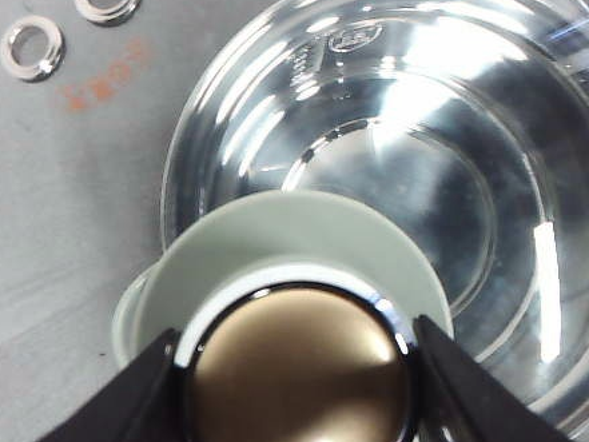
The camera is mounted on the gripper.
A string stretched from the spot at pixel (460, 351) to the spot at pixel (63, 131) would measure 38.8cm.
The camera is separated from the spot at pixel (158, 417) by 8.4cm.
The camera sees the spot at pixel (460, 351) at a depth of 9.2cm.
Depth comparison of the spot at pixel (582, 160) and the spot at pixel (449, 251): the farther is the spot at pixel (449, 251).
